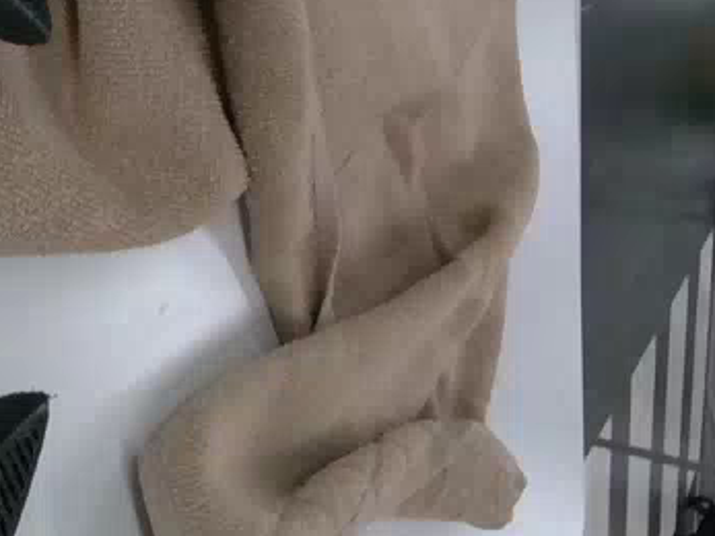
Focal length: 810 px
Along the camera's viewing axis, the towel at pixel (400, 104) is 374 mm out.
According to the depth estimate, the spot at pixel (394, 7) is 344 mm from the camera.
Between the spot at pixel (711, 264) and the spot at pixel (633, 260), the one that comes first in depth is the spot at pixel (633, 260).
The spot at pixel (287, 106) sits 278 mm from the camera.
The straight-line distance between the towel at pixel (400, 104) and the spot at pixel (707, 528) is 7332 mm.
